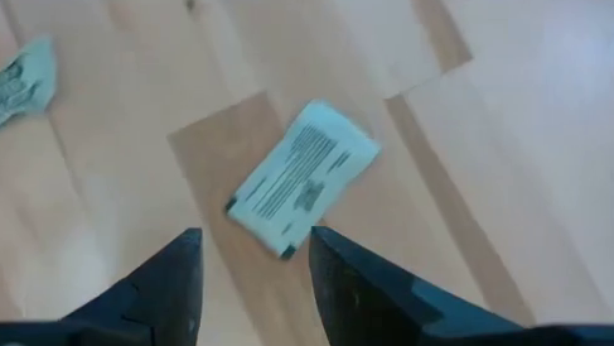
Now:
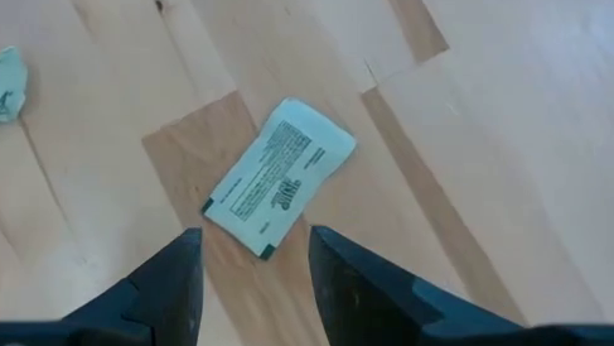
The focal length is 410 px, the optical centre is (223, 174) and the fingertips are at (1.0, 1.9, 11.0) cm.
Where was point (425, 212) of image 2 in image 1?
[444, 217]
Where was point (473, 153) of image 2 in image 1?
[493, 162]
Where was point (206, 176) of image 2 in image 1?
[231, 174]
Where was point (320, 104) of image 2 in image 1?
[346, 108]
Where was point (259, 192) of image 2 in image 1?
[283, 193]
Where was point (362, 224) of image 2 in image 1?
[382, 227]
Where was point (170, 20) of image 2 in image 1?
[201, 21]
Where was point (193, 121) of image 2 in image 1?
[219, 120]
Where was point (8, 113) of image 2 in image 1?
[35, 105]
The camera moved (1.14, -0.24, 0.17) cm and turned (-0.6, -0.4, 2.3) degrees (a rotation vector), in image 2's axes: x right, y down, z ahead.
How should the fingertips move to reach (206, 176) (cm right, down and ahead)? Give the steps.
In image 1: (231, 174)
Lens distortion: small
Corrected for the turn = (231, 174) rotated by (0.6, 0.4, -2.3) degrees = (234, 169)
Disparity in x = 234 - 206 = 28 px
Pixels from centre = 234 - 223 = 11 px
Depth = (focal length * move right - pixels from centre * move ahead) / disparity = (410 * 1.14 - 11 * 0.17) / 28 = (467.4 - 1.87) / 28 = 465.53 / 28 = 16.6 cm
Right of the camera = (x - centre x) * depth / focal length = (206 - 223) * 16.6 / 410 = -0.7 cm
Down from the camera = (y - centre y) * depth / focal length = (176 - 174) * 16.6 / 410 = 0.1 cm
From the fingertips = (right, down, depth) - fingertips = (-0.7, 0.1, 16.6) - (1.0, 1.9, 11.0) = (-1.7, -1.8, 5.6) cm
Would the fingertips close on that exact spot? no
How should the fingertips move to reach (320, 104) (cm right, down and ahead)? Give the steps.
In image 1: (346, 108)
Lens distortion: small
Corrected for the turn = (346, 108) rotated by (0.6, 0.4, -2.3) degrees = (347, 98)
Disparity in x = 347 - 320 = 27 px
Pixels from centre = 347 - 223 = 124 px
Depth = (focal length * move right - pixels from centre * move ahead) / disparity = (410 * 1.14 - 124 * 0.17) / 27 = (467.4 - 21.08) / 27 = 446.32 / 27 = 16.5 cm
Right of the camera = (x - centre x) * depth / focal length = (320 - 223) * 16.5 / 410 = 3.9 cm
Down from the camera = (y - centre y) * depth / focal length = (104 - 174) * 16.5 / 410 = -2.8 cm
From the fingertips = (right, down, depth) - fingertips = (3.9, -2.8, 16.5) - (1.0, 1.9, 11.0) = (2.9, -4.7, 5.5) cm
Would the fingertips close on that exact spot? no
